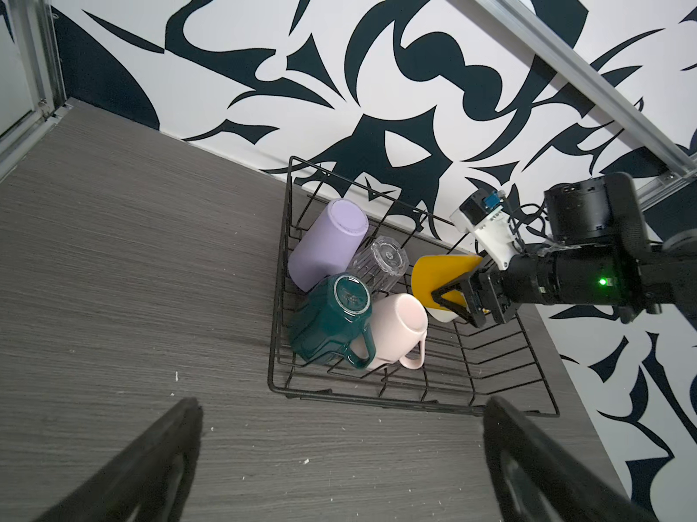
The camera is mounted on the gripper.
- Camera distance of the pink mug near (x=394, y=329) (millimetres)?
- Approximately 370 mm.
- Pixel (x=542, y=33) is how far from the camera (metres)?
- I'd estimate 0.436 m.
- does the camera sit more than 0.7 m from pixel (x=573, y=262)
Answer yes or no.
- No.
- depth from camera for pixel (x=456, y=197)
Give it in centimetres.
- 71.9 cm from the camera.
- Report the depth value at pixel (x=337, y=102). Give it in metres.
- 0.522 m.
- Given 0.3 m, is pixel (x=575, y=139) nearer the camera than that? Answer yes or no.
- No.
